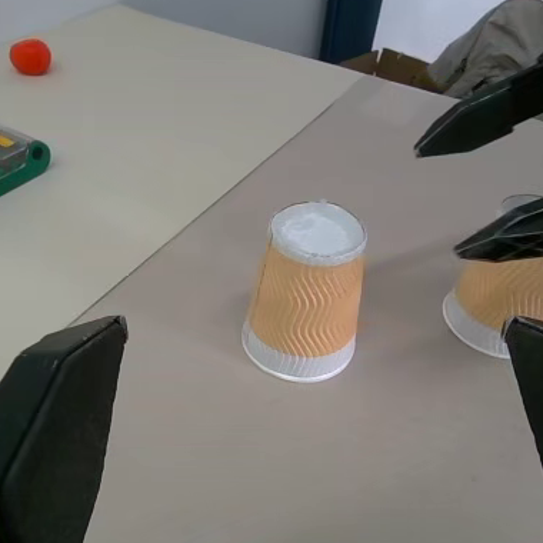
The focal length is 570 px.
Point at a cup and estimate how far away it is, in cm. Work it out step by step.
Location: (302, 316)
Edge pixels: (288, 378), (333, 204)
Size in pixels = √((333 - 288)² + (378 - 204)²) = 180 px
Actual size ≈ 10.3 cm
Distance = focal length × actual size / size in pixels = 570 × 10.3 / 180 = 32.6 cm
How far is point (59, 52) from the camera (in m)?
0.71
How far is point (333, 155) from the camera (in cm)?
55.0
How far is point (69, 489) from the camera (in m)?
0.07
